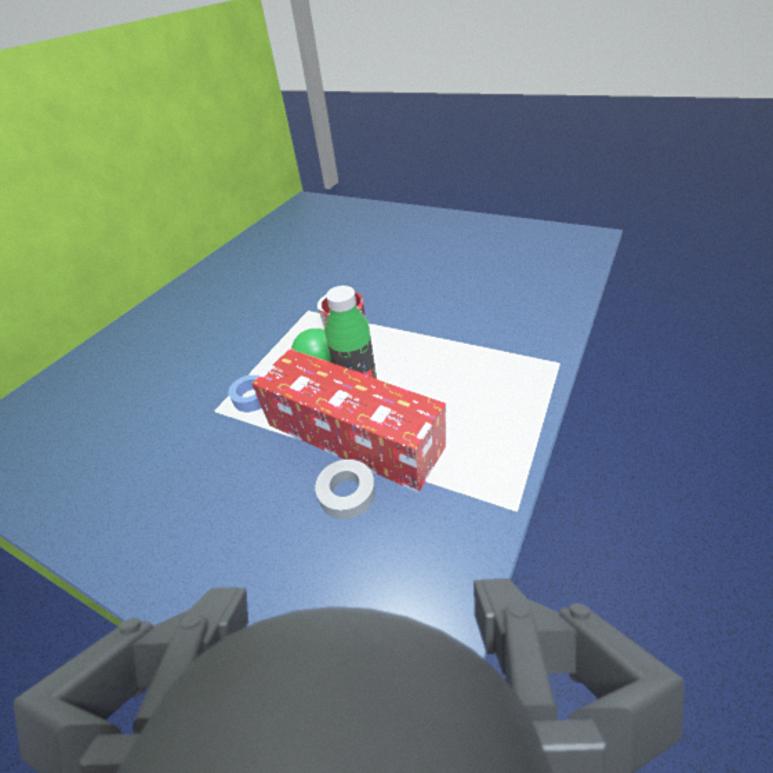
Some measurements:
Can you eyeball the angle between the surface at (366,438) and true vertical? 1°.
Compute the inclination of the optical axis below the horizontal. 44°.
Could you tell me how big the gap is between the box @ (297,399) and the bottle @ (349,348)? 8 millimetres.
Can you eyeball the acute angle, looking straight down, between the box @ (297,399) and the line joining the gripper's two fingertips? 32°.
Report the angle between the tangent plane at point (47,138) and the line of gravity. 0°.
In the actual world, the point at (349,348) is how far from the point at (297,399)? 82 millimetres.
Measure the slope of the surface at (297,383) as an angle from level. 0°.
